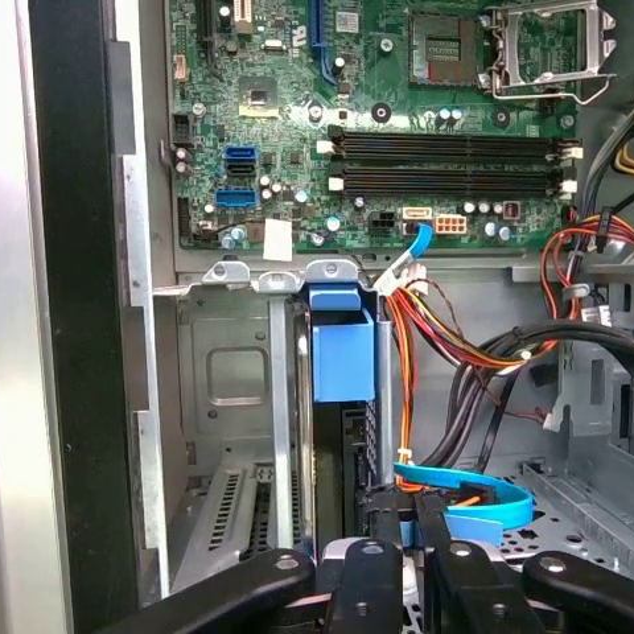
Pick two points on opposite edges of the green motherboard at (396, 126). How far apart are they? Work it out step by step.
Real size ≈ 24.4 cm
Opposite edges: (172, 126), (575, 126)
Apparent size = 575 − 172 = 403 px
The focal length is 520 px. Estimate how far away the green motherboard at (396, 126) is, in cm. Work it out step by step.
Distance = focal length × real size / apparent size = 520 × 24.4 / 403 = 31.5 cm
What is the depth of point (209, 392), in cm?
32.6
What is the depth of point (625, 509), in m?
0.295
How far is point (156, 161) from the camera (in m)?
0.264
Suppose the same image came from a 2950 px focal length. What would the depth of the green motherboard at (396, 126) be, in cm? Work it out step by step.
Distance = focal length × real size / apparent size = 2950 × 24.4 / 403 = 178.6 cm
